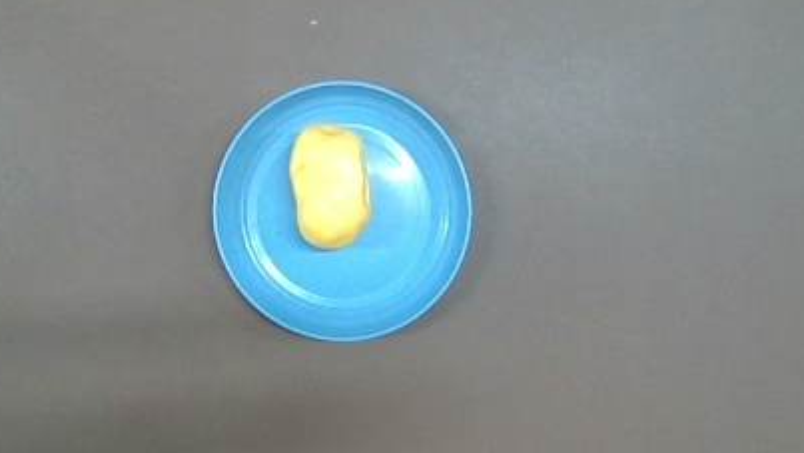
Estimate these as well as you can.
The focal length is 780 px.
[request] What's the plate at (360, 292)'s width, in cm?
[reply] 19.6 cm.
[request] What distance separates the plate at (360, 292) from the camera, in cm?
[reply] 60.5 cm.
